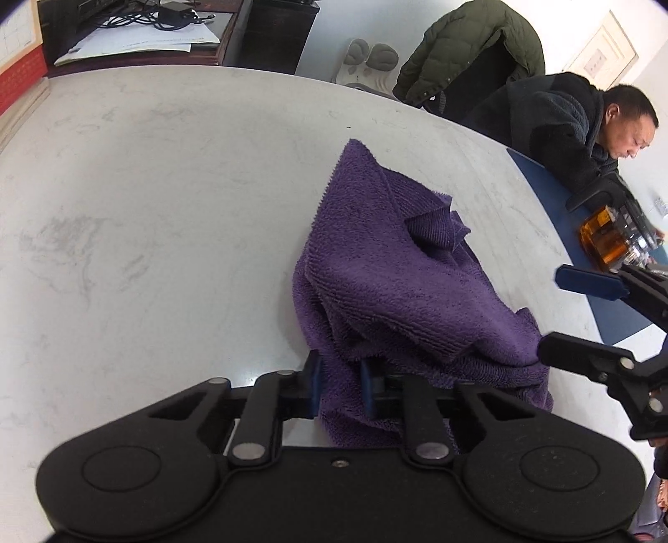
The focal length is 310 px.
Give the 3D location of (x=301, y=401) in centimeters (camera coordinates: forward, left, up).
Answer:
(9.6, 1.3, -3.8)

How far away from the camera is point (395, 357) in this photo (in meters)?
0.133

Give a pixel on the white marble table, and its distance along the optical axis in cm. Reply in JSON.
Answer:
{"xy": [146, 209], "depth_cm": 17.9}

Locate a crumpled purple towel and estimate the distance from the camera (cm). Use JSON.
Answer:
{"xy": [388, 284], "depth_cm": 13.5}

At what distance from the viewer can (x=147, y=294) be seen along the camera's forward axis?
0.155 metres

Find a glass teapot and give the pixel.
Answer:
[606,238]

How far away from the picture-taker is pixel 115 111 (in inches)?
8.22

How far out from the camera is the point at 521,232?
0.340 meters

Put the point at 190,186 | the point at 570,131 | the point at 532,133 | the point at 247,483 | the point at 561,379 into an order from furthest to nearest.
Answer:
the point at 532,133, the point at 570,131, the point at 561,379, the point at 190,186, the point at 247,483

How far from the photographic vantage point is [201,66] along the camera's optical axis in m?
0.287

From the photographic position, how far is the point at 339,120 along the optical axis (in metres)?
0.310

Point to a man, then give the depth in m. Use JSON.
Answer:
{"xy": [585, 125], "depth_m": 0.522}

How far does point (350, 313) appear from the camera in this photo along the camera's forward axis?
0.127 metres

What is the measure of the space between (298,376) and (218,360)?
0.066m

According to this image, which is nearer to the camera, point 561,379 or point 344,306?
point 344,306

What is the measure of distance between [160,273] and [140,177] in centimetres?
8.8

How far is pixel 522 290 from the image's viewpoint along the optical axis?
283mm

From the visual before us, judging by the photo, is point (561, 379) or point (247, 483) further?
point (561, 379)

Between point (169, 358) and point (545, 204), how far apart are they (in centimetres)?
54.7

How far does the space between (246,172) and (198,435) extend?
0.208 meters

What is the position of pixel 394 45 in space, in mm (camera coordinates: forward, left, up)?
(1407, -316, 1391)
